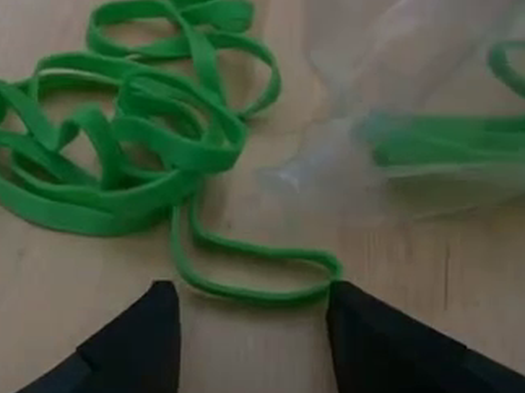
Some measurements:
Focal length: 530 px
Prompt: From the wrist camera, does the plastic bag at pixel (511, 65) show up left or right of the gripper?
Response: Right

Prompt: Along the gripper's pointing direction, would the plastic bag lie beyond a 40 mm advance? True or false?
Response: True

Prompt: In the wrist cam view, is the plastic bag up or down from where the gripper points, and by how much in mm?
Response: 45 mm up

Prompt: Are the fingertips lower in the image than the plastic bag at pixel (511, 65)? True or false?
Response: True

